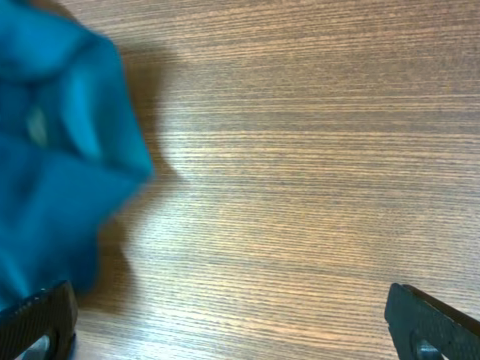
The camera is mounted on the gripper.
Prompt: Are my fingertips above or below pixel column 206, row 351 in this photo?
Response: above

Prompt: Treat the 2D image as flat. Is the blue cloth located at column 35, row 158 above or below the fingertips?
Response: above

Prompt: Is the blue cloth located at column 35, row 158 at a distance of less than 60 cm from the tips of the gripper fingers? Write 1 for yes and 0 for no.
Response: 1

